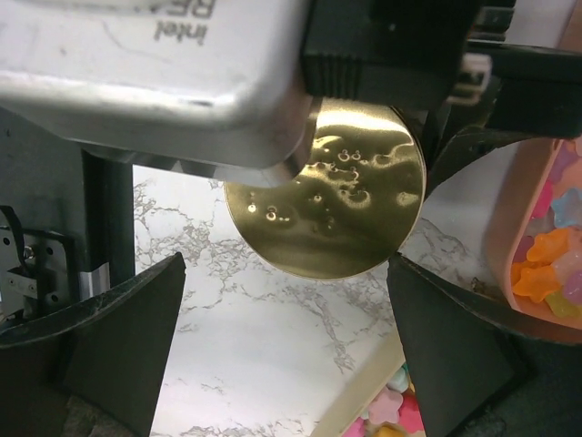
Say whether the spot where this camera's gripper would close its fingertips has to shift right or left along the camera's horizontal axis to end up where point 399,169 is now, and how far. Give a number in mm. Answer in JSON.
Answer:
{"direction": "right", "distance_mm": 43}

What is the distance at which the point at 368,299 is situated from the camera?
0.737 feet

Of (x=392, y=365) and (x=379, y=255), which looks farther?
(x=392, y=365)

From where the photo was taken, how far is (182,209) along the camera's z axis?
0.240 meters

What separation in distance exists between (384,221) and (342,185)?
0.072ft

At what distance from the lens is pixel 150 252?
0.256 metres

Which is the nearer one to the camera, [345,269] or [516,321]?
[516,321]

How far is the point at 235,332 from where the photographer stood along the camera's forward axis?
0.256 m

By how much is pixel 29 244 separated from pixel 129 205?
3.52 inches

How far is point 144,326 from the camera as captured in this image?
10.9 cm

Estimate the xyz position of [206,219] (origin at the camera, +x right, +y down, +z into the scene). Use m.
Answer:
(-0.055, 0.000, 0.238)

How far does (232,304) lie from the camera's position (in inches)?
9.86

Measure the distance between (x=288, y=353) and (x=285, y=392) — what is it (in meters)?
0.034

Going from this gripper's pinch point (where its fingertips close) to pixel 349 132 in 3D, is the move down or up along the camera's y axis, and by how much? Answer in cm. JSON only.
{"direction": "up", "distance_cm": 5.3}

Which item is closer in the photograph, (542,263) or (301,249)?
(301,249)

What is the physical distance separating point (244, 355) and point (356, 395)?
0.088 metres

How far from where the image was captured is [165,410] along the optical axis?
294 mm

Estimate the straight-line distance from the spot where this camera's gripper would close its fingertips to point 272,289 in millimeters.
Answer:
94

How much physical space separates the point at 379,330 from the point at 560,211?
0.394 ft

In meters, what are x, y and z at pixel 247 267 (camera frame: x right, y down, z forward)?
(-0.028, 0.032, 0.239)

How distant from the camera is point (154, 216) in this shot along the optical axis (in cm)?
24.7

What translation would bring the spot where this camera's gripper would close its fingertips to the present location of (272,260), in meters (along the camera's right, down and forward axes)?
(-0.006, -0.003, 0.008)

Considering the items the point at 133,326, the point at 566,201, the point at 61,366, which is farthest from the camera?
the point at 566,201

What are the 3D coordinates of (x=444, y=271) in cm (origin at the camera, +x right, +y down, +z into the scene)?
(9.1, 3.1, 20.8)

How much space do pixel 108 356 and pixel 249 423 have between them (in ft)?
0.740

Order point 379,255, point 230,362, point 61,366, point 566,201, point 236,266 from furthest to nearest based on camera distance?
point 230,362 > point 236,266 > point 566,201 > point 379,255 > point 61,366

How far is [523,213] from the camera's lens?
0.153m
